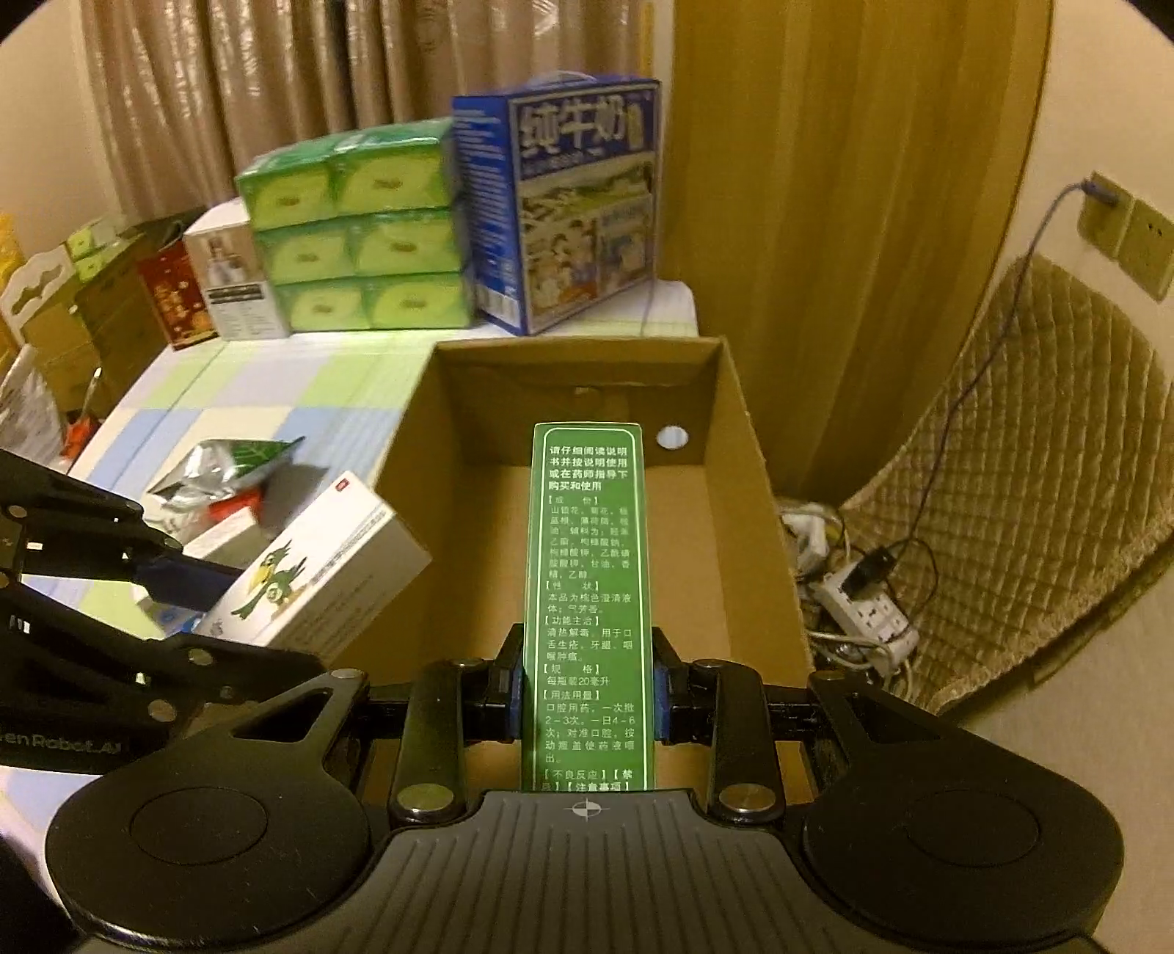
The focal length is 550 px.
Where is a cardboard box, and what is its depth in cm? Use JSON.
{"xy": [221, 249], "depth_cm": 53.8}
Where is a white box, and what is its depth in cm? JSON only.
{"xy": [328, 574], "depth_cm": 15.6}
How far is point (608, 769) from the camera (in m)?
0.101
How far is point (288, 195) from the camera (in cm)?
48.3
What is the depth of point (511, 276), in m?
0.553
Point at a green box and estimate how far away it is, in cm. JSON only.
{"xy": [588, 733], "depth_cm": 10.5}
